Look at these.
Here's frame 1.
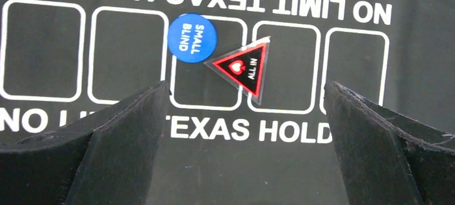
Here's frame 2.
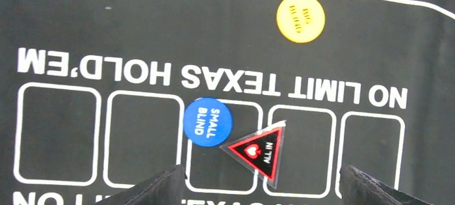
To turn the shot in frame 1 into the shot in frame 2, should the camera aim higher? yes
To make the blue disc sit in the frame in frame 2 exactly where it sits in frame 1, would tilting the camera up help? no
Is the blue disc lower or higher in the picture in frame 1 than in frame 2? higher
